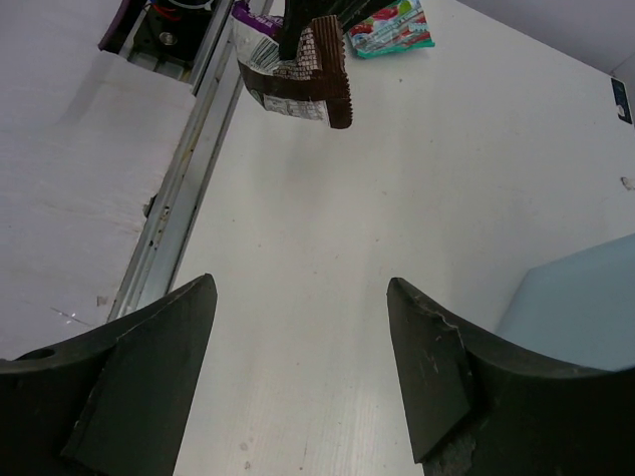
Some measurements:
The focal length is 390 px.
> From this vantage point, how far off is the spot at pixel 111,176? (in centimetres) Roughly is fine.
38
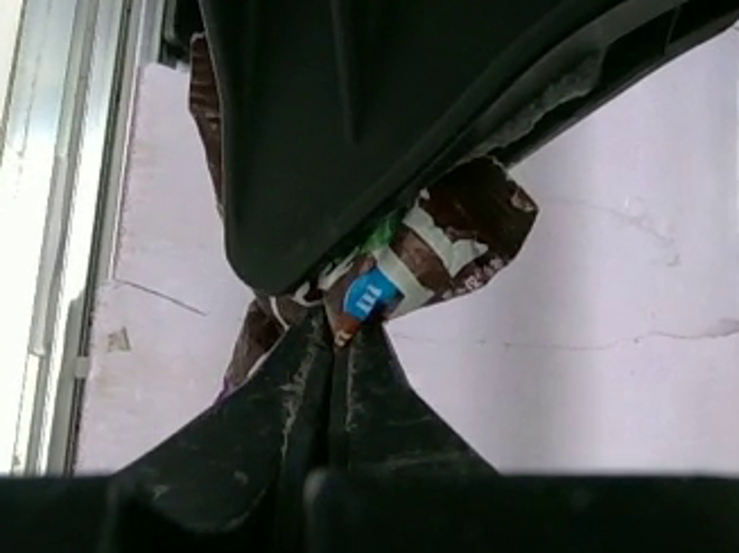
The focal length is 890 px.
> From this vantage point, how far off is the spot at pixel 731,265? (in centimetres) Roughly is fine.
64
